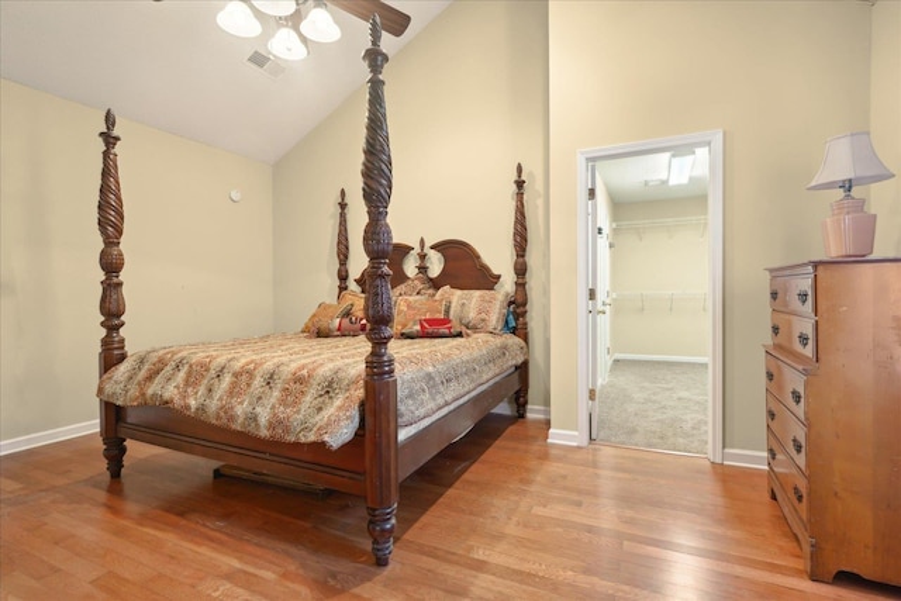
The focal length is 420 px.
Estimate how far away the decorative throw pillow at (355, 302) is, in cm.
372.3
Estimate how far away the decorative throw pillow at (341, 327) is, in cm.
328.4
